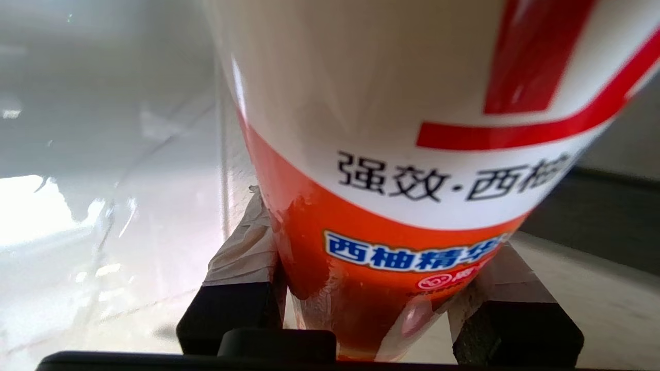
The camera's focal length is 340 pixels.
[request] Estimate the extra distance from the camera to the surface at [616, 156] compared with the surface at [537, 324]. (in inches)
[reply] approx. 9.9 in
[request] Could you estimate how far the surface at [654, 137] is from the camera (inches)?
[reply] approx. 12.2 in
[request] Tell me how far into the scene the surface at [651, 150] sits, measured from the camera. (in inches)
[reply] approx. 12.3 in
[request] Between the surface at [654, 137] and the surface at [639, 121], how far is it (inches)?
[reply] approx. 0.7 in
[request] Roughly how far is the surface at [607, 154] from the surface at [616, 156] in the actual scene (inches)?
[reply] approx. 0.3 in
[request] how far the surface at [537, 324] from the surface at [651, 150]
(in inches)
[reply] approx. 13.8 in
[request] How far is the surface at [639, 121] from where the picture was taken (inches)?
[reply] approx. 12.4 in
